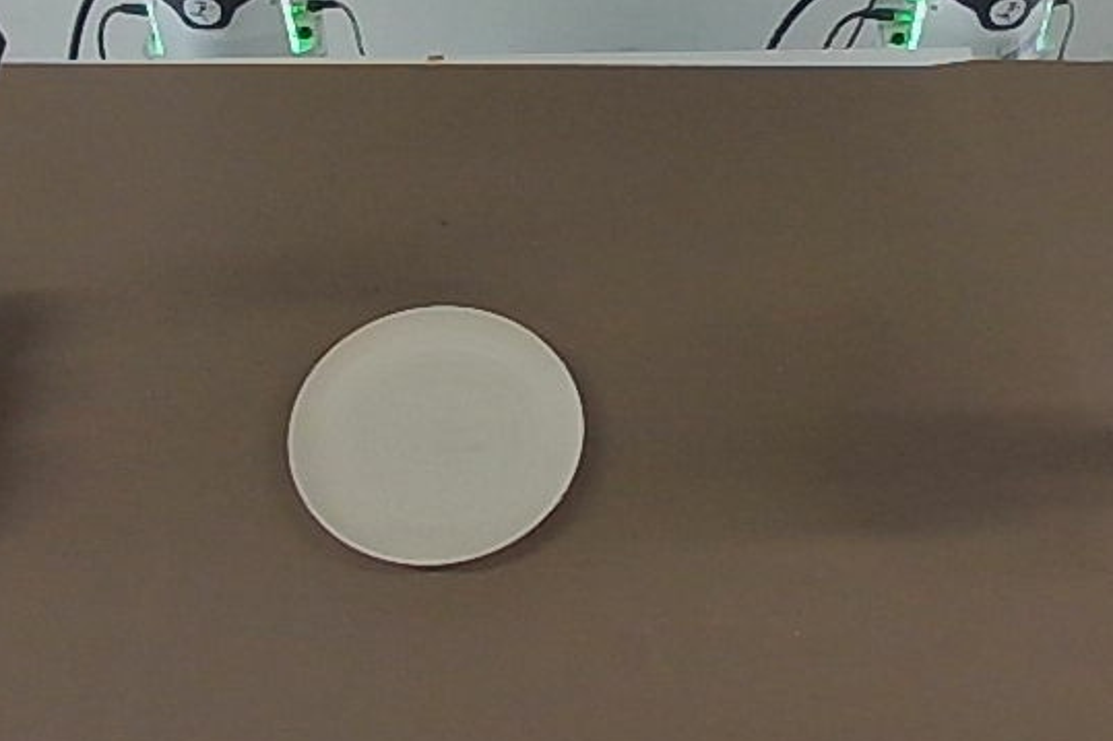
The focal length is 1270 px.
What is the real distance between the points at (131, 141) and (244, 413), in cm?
32.8
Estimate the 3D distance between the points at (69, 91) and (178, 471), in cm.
44.6
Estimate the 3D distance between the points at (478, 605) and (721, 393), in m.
0.263
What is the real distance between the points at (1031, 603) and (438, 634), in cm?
43.3
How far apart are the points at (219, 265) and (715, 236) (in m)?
0.434
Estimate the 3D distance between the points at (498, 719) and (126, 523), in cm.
32.0
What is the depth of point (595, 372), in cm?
103.9
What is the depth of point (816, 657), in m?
0.904
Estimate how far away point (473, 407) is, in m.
1.010
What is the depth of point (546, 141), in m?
1.189
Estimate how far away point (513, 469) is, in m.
0.979
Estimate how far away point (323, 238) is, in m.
1.116
